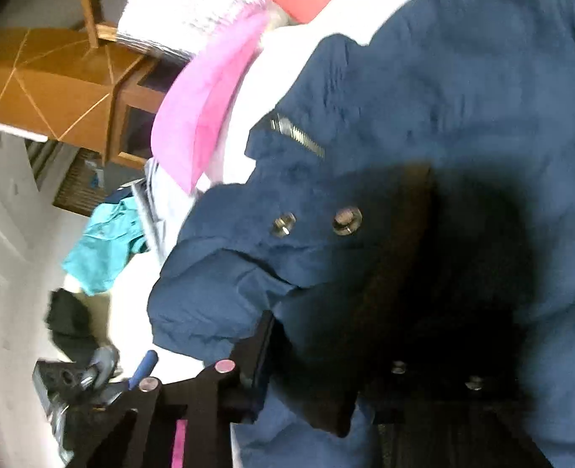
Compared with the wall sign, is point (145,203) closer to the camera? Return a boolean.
No wall sign visible
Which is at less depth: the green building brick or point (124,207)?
Not visible
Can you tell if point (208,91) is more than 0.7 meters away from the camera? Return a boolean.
False
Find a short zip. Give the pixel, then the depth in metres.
(299,136), 0.19 meters
